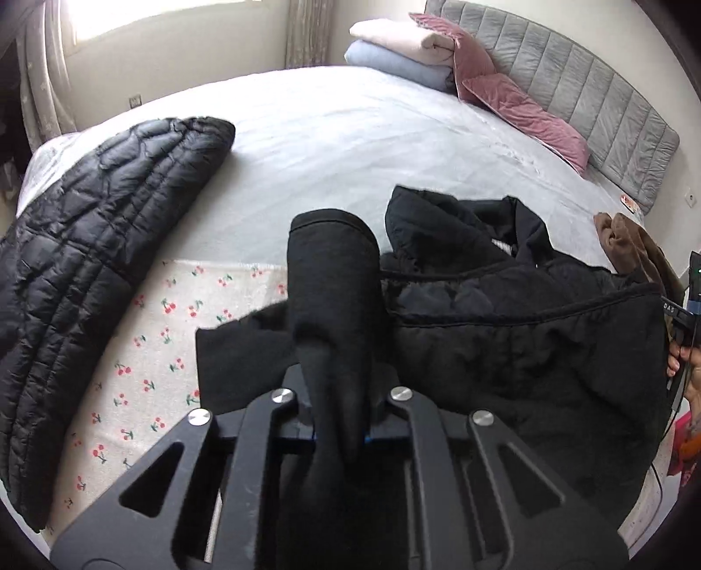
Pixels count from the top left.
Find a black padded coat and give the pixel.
(525, 333)

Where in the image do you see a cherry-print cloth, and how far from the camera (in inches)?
(145, 360), 7 inches

